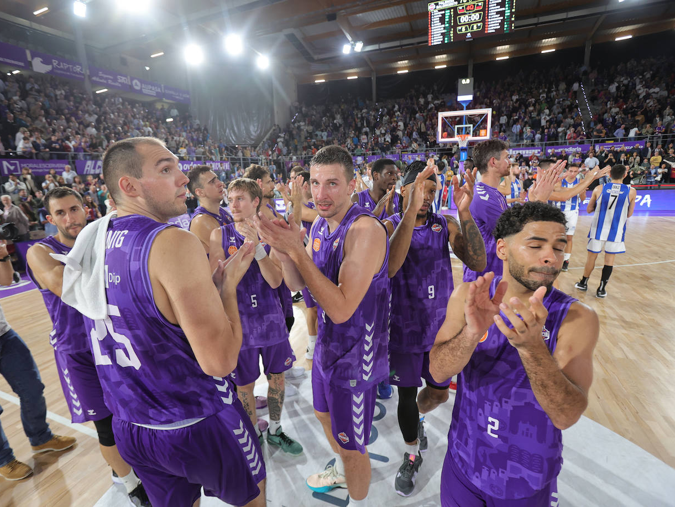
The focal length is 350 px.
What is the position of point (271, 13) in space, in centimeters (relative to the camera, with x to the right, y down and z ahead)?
(-287, -1030, 1509)

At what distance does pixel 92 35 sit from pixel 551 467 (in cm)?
2360

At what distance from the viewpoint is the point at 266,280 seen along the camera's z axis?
268cm

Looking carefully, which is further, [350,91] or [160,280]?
[350,91]

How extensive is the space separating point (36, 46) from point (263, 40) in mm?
10799

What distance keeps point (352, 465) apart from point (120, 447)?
1349 millimetres

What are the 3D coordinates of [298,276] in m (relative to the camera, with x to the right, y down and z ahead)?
(-0.25, 0.15, 2.23)

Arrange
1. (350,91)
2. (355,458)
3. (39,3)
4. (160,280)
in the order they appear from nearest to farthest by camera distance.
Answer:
(160,280) < (355,458) < (39,3) < (350,91)

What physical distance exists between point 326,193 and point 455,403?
4.41ft

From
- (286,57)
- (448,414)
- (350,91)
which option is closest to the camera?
(448,414)

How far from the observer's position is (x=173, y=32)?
16280 mm

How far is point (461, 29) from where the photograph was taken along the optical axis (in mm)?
12575

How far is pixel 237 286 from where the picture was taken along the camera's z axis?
2.88 meters

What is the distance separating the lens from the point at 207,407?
1.56 m

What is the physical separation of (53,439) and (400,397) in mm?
3121

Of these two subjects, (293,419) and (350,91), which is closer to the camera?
(293,419)

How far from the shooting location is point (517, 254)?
1.57 metres

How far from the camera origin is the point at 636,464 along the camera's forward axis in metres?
2.78

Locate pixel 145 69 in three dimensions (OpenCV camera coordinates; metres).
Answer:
(-11.88, -11.36, 21.44)

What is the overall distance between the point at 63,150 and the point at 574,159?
71.9ft

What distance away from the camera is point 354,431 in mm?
2162

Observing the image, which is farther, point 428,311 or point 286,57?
point 286,57

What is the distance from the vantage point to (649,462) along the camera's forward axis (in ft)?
9.13
